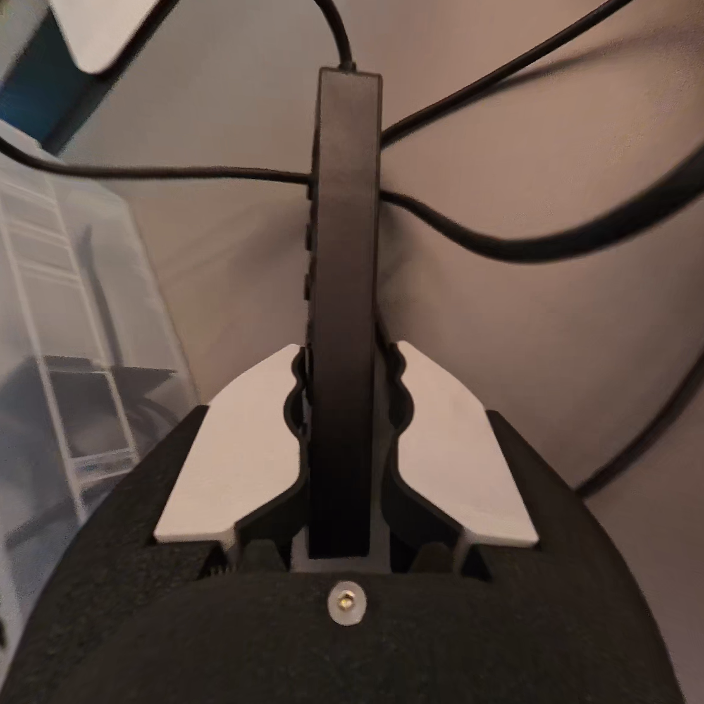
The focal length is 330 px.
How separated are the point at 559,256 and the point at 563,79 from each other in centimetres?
11.7

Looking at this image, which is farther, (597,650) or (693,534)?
(693,534)

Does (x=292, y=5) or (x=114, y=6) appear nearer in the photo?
(x=292, y=5)

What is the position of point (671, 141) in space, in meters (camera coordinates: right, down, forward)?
(0.115, -0.075, 0.125)

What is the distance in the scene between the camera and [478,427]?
0.283ft

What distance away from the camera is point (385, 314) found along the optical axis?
0.16 meters

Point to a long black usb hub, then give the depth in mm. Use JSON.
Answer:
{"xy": [347, 230], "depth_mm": 119}

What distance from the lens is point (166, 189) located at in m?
0.22

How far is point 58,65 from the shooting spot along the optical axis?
274mm

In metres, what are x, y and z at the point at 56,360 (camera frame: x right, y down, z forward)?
(-0.118, 0.004, 0.133)

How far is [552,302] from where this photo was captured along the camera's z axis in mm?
134

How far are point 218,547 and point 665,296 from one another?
0.528 ft

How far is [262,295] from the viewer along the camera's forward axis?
0.19 m

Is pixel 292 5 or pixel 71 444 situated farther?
pixel 292 5

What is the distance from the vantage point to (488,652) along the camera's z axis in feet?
0.14

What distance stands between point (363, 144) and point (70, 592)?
5.51 inches

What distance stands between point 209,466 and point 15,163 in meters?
0.20

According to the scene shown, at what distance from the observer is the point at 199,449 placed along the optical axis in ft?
0.26
